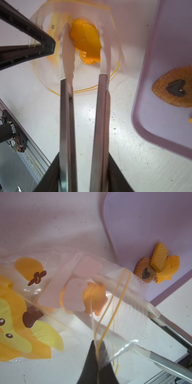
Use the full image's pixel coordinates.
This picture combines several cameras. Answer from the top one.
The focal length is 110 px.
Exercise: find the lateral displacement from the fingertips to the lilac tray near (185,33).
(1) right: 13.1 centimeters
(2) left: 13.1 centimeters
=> 1
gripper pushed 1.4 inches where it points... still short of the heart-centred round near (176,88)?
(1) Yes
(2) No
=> 1
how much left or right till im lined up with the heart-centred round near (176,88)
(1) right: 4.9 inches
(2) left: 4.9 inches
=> 1
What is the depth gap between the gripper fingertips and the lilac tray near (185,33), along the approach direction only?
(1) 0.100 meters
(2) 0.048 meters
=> 1
